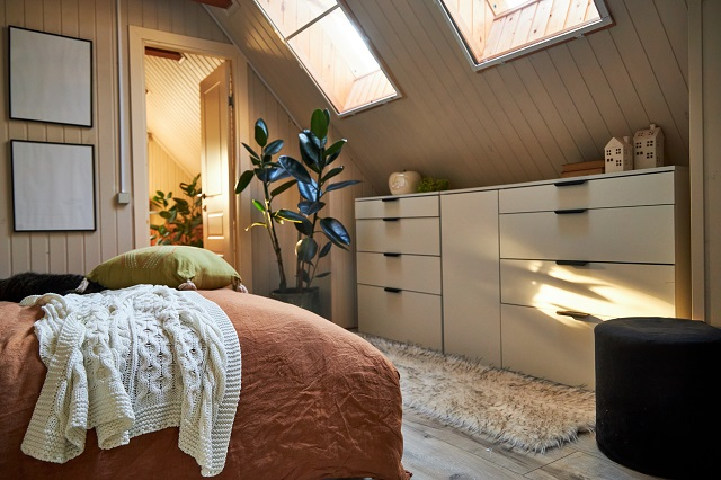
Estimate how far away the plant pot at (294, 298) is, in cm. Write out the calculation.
Edges: (270, 296), (319, 296)
Physical size ≈ 32.1 cm
Size in the image = 319 - 270 = 49 px
Focal length ≈ 510 px
Depth = focal length × physical size / size in the image = 510 × 32.1 / 49 = 334.1 cm
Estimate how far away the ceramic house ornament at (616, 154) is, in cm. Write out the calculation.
Edges: (618, 137), (618, 172)
Physical size ≈ 15.0 cm
Size in the image = 172 - 137 = 35 px
Depth = focal length × physical size / size in the image = 510 × 15.0 / 35 = 218.6 cm
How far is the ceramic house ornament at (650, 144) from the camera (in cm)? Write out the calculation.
Edges: (650, 124), (650, 168)
Physical size ≈ 18.6 cm
Size in the image = 168 - 124 = 44 px
Depth = focal length × physical size / size in the image = 510 × 18.6 / 44 = 215.6 cm
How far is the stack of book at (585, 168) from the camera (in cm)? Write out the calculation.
Edges: (561, 171), (604, 166)
Physical size ≈ 20.5 cm
Size in the image = √((604 - 561)² + (171 - 166)²) = 43 px
Depth = focal length × physical size / size in the image = 510 × 20.5 / 43 = 243.1 cm
